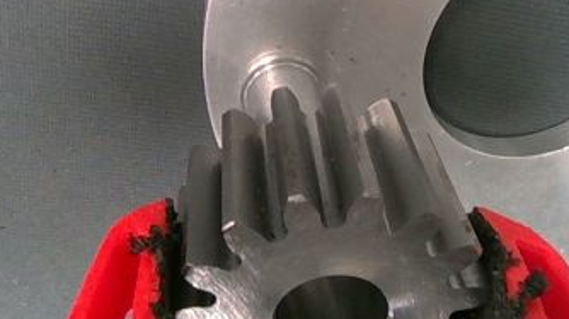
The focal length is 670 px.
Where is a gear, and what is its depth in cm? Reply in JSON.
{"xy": [333, 251], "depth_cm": 8.1}
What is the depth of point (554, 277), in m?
0.079
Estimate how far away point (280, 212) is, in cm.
8.2
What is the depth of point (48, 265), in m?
0.158
